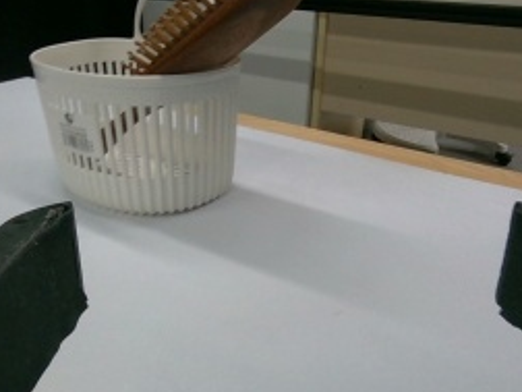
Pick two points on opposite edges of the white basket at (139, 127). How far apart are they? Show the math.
Actual span ≈ 13.0 cm
Opposite edges: (48, 126), (235, 126)
Span in the image = 235 − 48 = 187 px
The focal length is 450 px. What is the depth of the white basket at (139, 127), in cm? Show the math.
Distance from the camera = focal length × actual span / span in the image = 450 × 13.0 / 187 = 31.3 cm
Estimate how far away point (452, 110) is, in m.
1.359
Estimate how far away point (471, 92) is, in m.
1.310
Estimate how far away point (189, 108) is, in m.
0.289
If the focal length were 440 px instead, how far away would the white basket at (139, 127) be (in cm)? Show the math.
Distance from the camera = focal length × actual span / span in the image = 440 × 13.0 / 187 = 30.6 cm
